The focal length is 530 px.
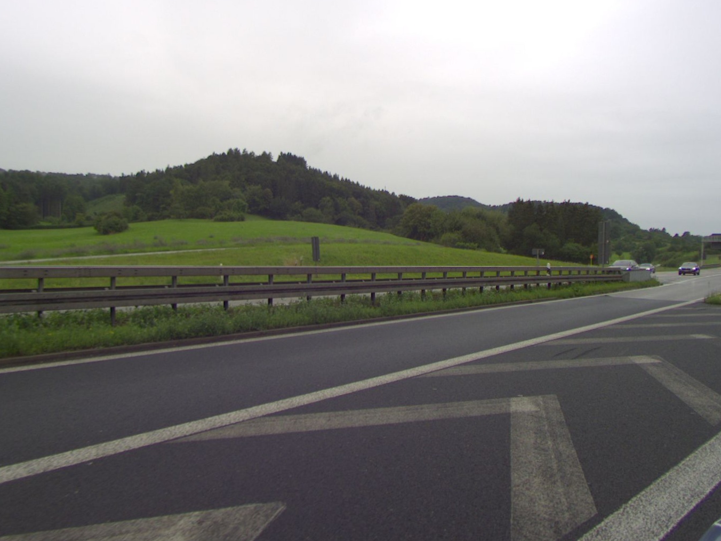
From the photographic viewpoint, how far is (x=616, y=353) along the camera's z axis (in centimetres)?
917

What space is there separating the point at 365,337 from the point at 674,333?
6.73 meters

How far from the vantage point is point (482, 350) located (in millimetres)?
9071

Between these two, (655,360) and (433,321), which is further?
(433,321)

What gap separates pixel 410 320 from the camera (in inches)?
522

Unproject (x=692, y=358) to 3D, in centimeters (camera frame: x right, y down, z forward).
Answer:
(513, 132, 886)

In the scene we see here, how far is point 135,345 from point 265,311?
4230mm

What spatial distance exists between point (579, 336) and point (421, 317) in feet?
13.4

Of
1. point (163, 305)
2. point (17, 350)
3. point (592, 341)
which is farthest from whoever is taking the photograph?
point (163, 305)

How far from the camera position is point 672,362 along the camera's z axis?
843cm

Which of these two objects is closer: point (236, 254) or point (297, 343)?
point (297, 343)

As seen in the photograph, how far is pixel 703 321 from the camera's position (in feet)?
47.5

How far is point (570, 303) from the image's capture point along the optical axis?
19530 millimetres

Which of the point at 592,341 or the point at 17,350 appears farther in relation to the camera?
the point at 592,341

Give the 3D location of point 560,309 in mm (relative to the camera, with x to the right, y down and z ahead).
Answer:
(6213, 1153, 17364)

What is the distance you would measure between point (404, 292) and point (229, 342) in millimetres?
8165

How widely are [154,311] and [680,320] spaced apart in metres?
13.0

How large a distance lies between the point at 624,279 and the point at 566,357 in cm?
2764

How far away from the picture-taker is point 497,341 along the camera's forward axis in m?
10.2

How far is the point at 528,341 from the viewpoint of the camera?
10200 millimetres

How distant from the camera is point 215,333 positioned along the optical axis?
10044 mm

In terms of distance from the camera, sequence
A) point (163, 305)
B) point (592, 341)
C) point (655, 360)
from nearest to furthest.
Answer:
1. point (655, 360)
2. point (592, 341)
3. point (163, 305)

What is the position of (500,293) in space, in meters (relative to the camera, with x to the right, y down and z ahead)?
(4.89, 0.77, 19.37)
